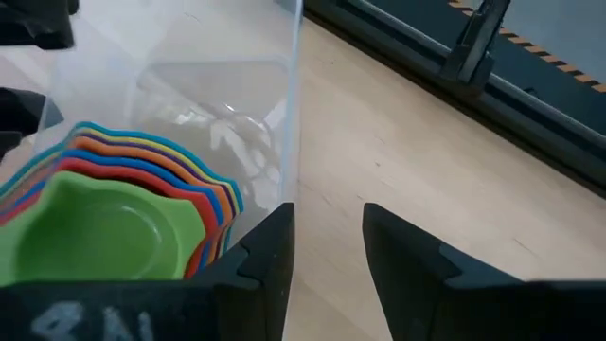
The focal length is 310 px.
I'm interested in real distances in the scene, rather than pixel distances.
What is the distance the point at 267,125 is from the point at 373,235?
124mm

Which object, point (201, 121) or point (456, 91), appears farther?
point (201, 121)

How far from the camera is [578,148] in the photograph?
6.69 inches

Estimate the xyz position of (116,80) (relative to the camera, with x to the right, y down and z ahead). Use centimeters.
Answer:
(-13.0, -6.3, 21.5)

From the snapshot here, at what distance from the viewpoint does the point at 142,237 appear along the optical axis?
0.106 metres

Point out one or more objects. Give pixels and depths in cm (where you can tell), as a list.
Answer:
- clear basket [227, 104]
- measuring cups [104, 223]: 10.6 cm

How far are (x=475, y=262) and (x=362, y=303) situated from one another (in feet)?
0.401

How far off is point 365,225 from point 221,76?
15.3 centimetres

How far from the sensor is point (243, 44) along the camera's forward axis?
0.207 metres

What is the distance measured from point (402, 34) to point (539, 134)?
3.81 inches

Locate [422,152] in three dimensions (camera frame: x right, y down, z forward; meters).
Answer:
(0.075, -0.011, 0.194)

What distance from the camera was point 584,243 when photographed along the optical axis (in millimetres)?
173

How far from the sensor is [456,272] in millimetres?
62

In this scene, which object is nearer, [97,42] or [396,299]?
[396,299]

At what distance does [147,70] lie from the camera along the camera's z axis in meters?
0.217

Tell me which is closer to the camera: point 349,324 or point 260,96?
point 349,324

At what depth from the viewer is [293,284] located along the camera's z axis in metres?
0.180

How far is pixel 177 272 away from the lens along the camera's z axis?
0.101 metres
